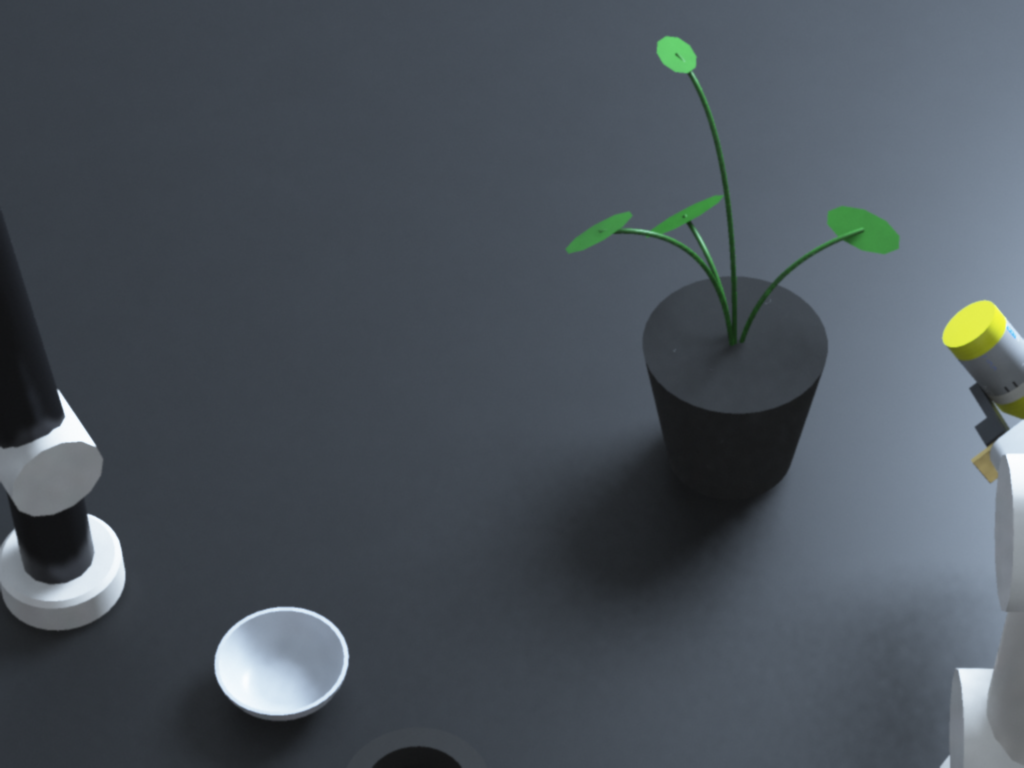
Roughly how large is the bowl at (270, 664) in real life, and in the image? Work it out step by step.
Physical size ≈ 9.8 cm
Endpoints: (215, 664), (347, 664)
Apparent size = 347 - 215 = 132 px
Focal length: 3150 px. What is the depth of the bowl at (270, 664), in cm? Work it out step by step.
Distance from the camera = focal length · physical size / apparent size = 3150 · 9.8 / 132 = 233.9 cm
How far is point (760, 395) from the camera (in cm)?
236.9
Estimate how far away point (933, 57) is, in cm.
279.9
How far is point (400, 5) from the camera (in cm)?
286.0
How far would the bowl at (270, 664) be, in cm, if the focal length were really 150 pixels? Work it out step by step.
Distance from the camera = focal length · physical size / apparent size = 150 · 9.8 / 132 = 11.1 cm
